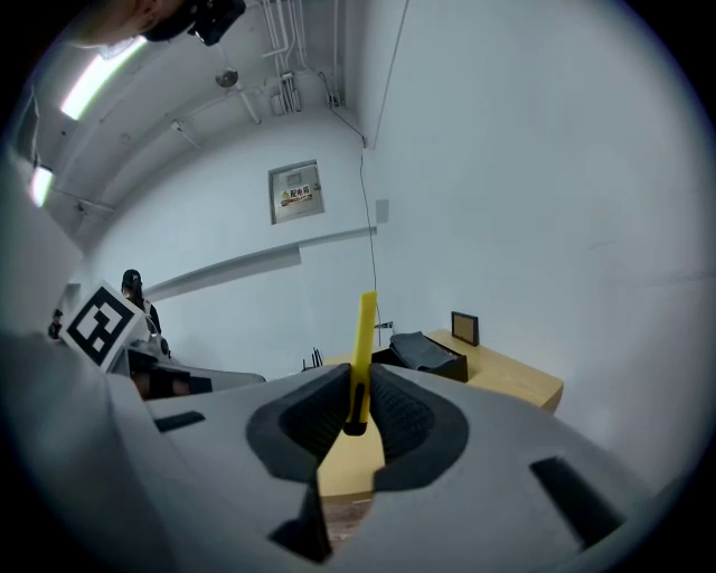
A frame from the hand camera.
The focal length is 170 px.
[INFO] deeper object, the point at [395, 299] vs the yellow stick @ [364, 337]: The point at [395, 299].
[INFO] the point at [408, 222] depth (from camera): 37.2 inches.
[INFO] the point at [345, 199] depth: 51.8 inches.
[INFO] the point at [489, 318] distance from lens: 18.8 inches.
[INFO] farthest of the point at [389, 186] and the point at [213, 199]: The point at [213, 199].
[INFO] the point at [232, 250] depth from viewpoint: 49.5 inches.
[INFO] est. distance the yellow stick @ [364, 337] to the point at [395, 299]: 50.4 inches.
